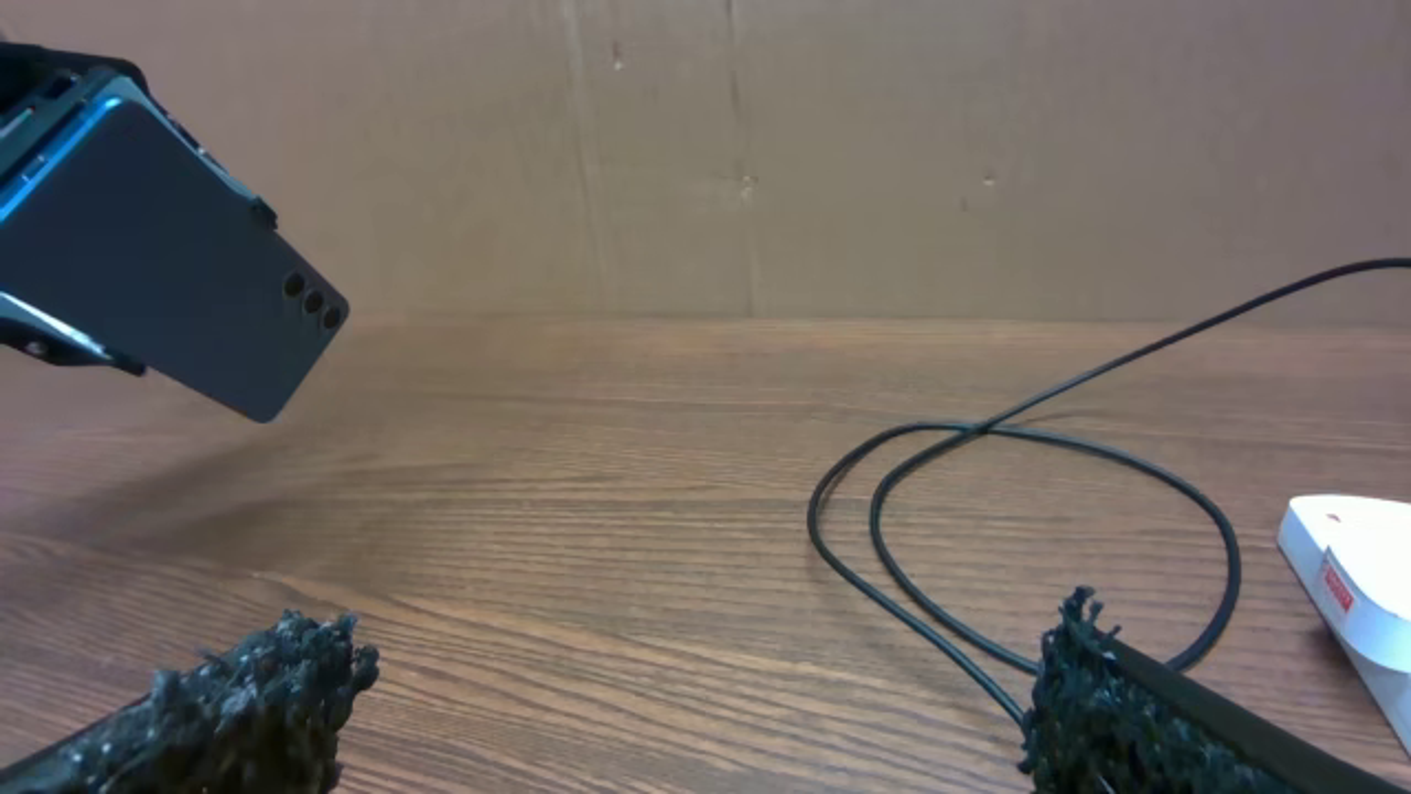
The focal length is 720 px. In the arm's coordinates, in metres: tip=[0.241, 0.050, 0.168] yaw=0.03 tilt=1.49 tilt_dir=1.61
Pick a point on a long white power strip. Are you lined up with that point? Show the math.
Long white power strip: at (1363, 581)
Going straight down, the gripper lands: below the picture
Error right in the picture ≈ 0.225 m
Error up in the picture ≈ 0.124 m
Picture right, in the arm's axes = (cos(yaw), sin(yaw)) = (cos(0.03), sin(0.03)) = (1.000, 0.030)
Picture up, in the arm's axes = (-sin(yaw), cos(yaw)) = (-0.030, 1.000)
Move = error right · picture right + error up · picture up = 0.225 · (1.000, 0.030) + 0.124 · (-0.030, 1.000) = (0.221, 0.131) m
Goal = tip + move = (0.241, 0.050) + (0.221, 0.131) = (0.462, 0.181) m
Distance to move = √(0.221² + 0.131²) = 0.257 m
Lined up (within 0.02 m)? 0.257 ≥ 0.02, so no
